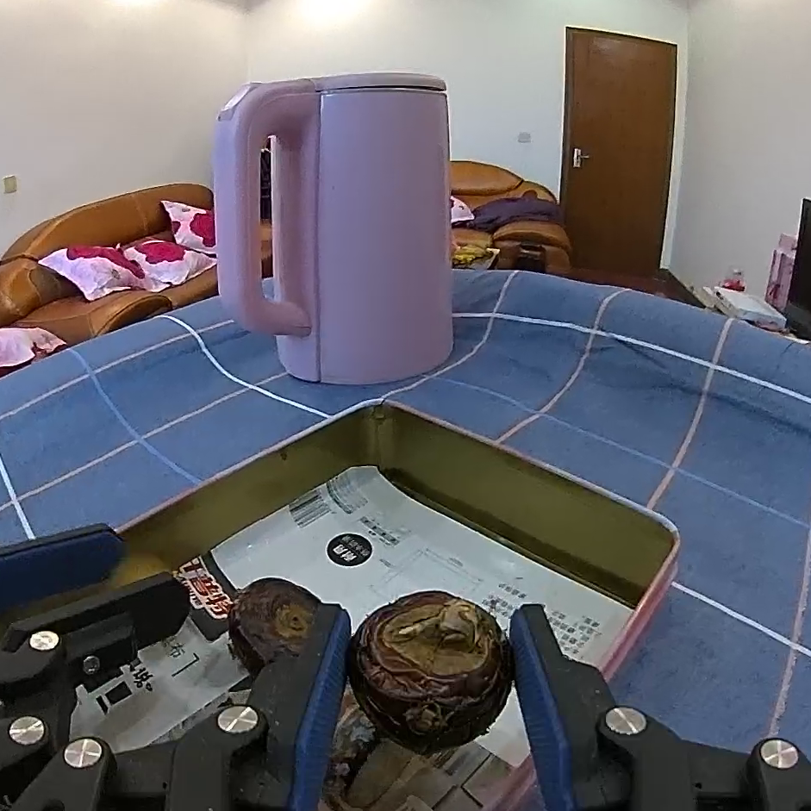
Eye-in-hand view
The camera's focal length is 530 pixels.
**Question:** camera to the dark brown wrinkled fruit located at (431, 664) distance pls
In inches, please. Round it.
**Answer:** 4 inches.

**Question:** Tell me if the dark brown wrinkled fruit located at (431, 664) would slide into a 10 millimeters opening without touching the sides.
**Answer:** No.

